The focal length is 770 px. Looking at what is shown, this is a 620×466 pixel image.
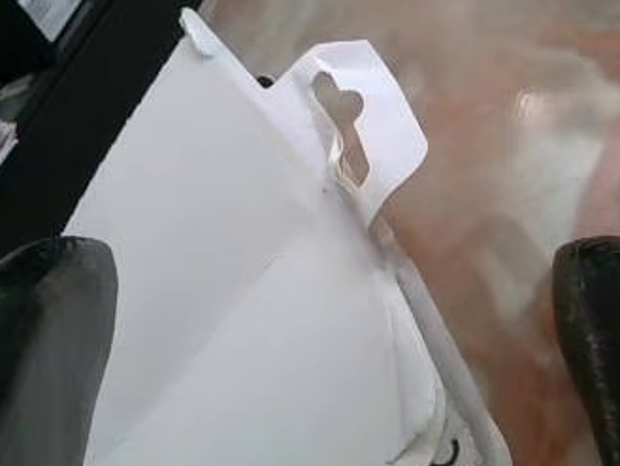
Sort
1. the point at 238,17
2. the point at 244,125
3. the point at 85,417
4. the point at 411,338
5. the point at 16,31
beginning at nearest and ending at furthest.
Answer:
1. the point at 85,417
2. the point at 411,338
3. the point at 244,125
4. the point at 238,17
5. the point at 16,31

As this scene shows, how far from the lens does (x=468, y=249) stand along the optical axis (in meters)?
0.13

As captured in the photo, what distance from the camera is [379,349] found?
0.12 meters

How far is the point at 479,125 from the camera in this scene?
14.8 centimetres

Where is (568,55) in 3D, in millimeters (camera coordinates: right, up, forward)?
(48, 33, 144)

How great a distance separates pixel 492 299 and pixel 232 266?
51 mm

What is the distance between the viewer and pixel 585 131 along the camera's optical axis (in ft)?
0.43

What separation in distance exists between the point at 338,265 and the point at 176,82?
60 millimetres

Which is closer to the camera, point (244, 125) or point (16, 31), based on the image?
point (244, 125)

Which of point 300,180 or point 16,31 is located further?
point 16,31

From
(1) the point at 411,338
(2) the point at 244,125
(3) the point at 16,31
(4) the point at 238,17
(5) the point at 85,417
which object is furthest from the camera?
(3) the point at 16,31

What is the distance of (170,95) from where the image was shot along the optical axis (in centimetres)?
16.9

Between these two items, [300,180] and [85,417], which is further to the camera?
[300,180]

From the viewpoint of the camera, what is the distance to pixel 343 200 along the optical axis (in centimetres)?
14.1

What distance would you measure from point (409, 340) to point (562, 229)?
0.03 meters

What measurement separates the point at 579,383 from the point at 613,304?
0.02m

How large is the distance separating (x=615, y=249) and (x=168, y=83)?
10.8 cm

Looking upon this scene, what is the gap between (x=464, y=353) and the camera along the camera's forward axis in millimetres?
119

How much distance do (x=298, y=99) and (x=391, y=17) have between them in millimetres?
60

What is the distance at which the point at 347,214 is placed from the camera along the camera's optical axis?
140mm

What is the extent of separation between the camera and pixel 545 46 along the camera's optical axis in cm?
14.9

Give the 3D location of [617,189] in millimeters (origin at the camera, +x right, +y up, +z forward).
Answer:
(47, 7, 120)

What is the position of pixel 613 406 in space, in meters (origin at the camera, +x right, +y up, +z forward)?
(0.034, -0.019, 0.088)
